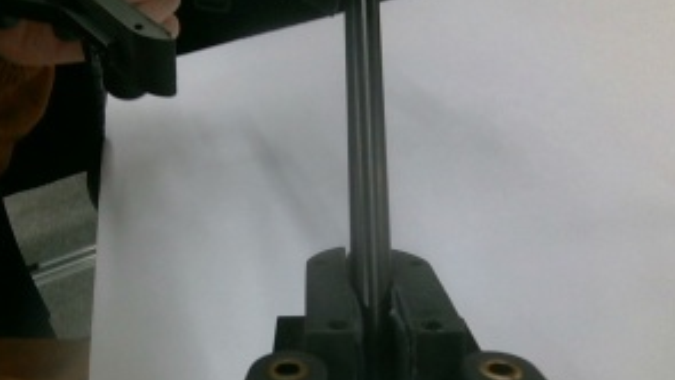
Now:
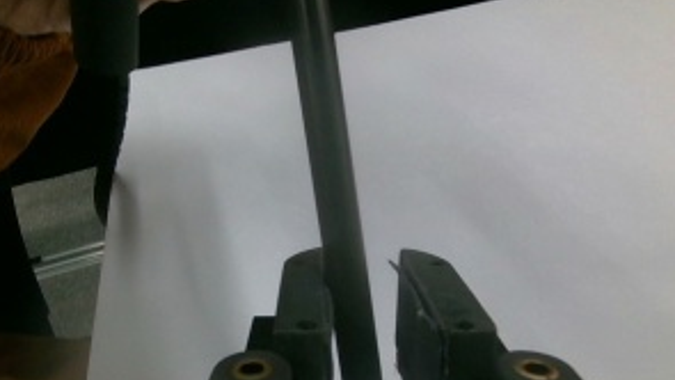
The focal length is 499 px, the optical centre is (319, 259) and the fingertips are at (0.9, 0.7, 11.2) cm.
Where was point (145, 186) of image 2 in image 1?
[133, 185]
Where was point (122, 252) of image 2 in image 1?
[114, 251]
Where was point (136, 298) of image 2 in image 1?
[130, 293]
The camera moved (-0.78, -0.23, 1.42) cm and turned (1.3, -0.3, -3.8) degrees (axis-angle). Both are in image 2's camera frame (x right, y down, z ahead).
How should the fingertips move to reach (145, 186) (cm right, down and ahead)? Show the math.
Same point in image 1: (133, 185)
Lens distortion: small
With the camera's turn undone = (133, 185) rotated by (-1.3, 0.3, 3.8) degrees = (141, 185)
Parallax in x = 141 - 145 = -4 px, too small to triangulate
Depth by eye ≈ 31.8 cm
Right of the camera = (x - centre x) × depth / focal length = (145 - 319) × 31.8 / 499 = -11.1 cm
Down from the camera = (y - centre y) × depth / focal length = (186 - 259) × 31.8 / 499 = -4.7 cm
Offset = (right, down, depth) - fingertips = (-11.1, -4.7, 31.8) - (0.9, 0.7, 11.2) = (-12.0, -5.4, 20.6) cm
Would closing now pinch that exact spot? no
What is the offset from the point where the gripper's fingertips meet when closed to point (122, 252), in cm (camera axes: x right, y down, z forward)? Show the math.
Same point in image 1: (114, 251)
Lens distortion: small
With the camera's turn undone = (114, 251) rotated by (-1.3, 0.3, 3.8) degrees = (118, 249)
Parallax in x = 118 - 122 = -4 px, too small to triangulate
Depth by eye ≈ 27.0 cm
Right of the camera = (x - centre x) × depth / focal length = (122 - 319) × 27.0 / 499 = -10.7 cm
Down from the camera = (y - centre y) × depth / focal length = (252 - 259) × 27.0 / 499 = -0.4 cm
Offset = (right, down, depth) - fingertips = (-10.7, -0.4, 27.0) - (0.9, 0.7, 11.2) = (-11.6, -1.1, 15.8) cm
Would closing now pinch that exact spot? no
